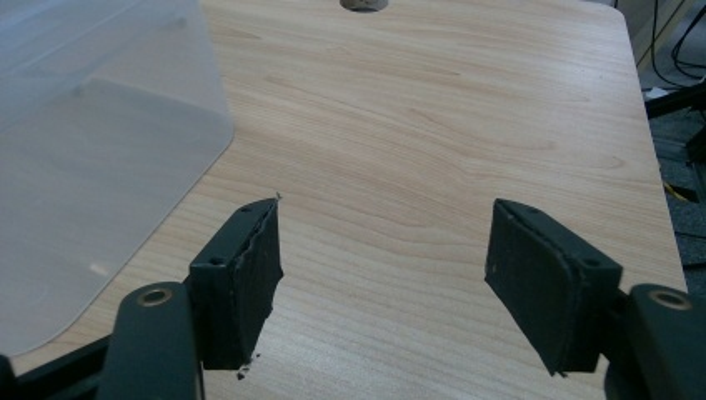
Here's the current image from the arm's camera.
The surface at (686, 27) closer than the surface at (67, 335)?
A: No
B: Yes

A: No

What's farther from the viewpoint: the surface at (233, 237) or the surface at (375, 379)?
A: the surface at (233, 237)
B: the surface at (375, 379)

B: the surface at (375, 379)

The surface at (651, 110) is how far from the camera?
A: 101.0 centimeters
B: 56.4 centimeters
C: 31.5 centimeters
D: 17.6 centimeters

A: 101.0 centimeters

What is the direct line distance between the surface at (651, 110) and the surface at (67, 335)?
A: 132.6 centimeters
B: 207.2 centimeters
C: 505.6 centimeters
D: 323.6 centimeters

A: 132.6 centimeters

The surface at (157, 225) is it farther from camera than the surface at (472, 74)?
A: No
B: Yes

A: No

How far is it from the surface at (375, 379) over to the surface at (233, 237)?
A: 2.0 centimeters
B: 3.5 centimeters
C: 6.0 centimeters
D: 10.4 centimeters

D: 10.4 centimeters

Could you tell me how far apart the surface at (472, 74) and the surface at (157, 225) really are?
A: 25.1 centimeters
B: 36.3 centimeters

A: 25.1 centimeters

